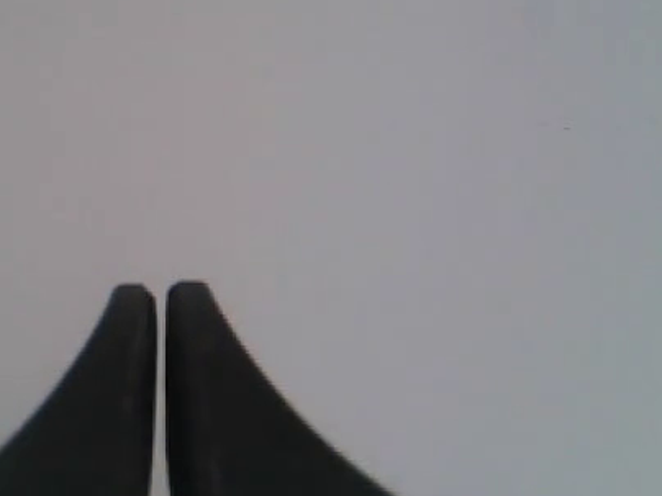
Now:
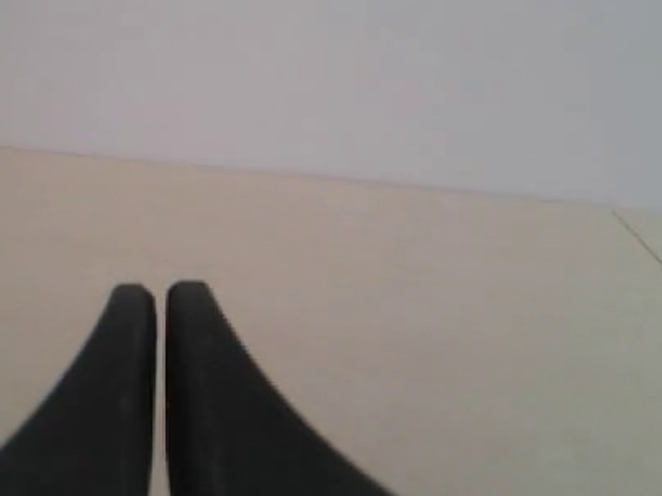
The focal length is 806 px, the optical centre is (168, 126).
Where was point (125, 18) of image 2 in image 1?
out of view
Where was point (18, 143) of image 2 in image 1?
out of view
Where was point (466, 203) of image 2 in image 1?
out of view
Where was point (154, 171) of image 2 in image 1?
out of view
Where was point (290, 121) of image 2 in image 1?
out of view
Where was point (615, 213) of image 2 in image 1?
out of view
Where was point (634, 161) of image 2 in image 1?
out of view
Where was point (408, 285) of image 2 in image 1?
out of view
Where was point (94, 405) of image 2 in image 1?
on the gripper
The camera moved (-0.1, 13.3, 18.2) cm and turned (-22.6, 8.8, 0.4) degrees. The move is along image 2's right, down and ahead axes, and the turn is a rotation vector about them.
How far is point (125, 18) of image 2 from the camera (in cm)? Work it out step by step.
Match in image 1: out of view, so can't triangulate
Estimated depth ≈ 65.7 cm
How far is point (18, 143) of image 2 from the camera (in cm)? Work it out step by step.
Match in image 1: out of view, so can't triangulate
Estimated depth ≈ 71.1 cm
